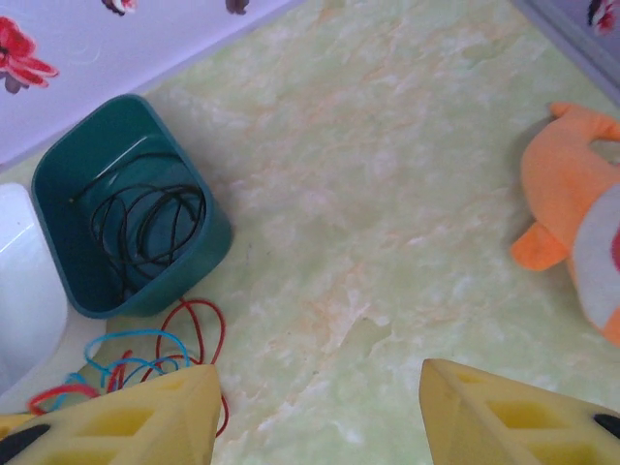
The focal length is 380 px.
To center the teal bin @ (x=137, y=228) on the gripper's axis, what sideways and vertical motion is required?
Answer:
Left: 8.1 in, then down: 4.1 in.
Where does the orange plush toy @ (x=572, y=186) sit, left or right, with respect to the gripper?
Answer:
Right.
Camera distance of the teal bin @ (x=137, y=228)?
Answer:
17.1 in.
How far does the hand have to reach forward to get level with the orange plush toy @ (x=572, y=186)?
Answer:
6.9 in.
